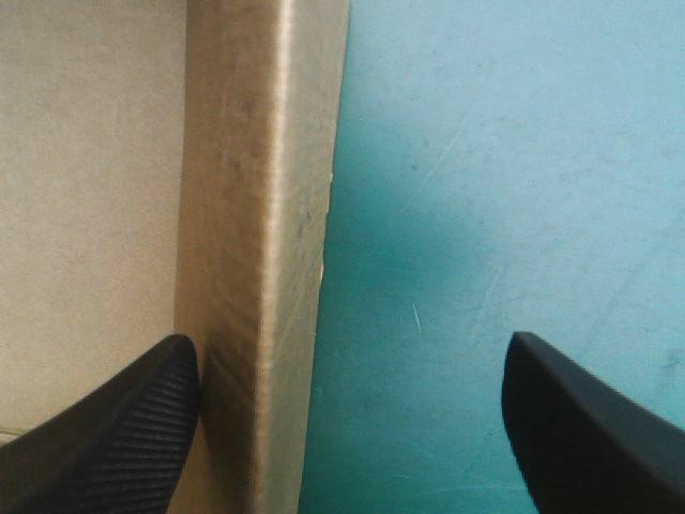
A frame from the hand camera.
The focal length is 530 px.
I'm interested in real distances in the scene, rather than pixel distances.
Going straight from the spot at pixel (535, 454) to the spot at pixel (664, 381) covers 124mm.
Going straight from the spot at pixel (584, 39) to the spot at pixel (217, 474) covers 170mm.
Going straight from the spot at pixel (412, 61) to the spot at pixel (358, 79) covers 19mm.
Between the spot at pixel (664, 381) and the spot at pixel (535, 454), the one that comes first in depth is the spot at pixel (535, 454).
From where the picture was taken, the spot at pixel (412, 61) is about 181mm away.
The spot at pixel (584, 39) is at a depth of 177mm.
